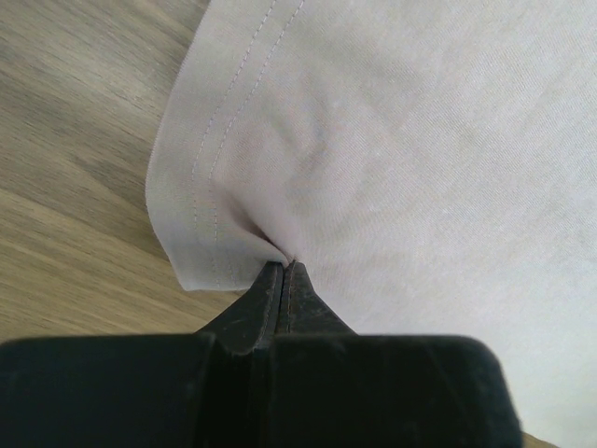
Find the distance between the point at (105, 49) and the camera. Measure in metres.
The point at (105, 49) sits about 0.109 m away.
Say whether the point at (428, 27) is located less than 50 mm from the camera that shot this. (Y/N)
N
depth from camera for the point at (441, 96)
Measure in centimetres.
Looks like 12.9 cm.
